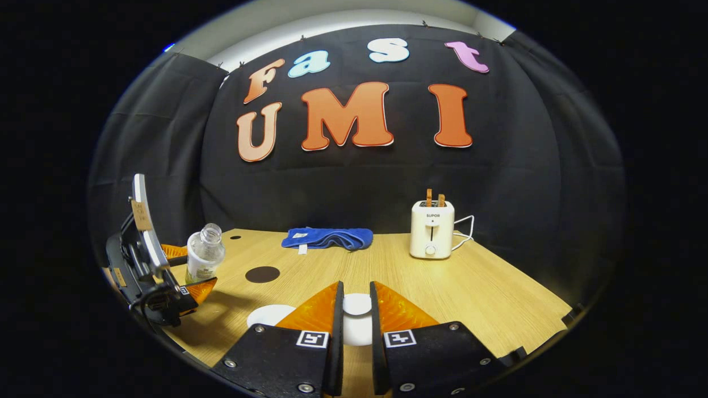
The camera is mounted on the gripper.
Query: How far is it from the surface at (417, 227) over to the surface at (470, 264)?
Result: Approx. 0.197 m.
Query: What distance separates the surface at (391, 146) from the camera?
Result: Approx. 0.626 m.
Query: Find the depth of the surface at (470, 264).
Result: Approx. 0.375 m.
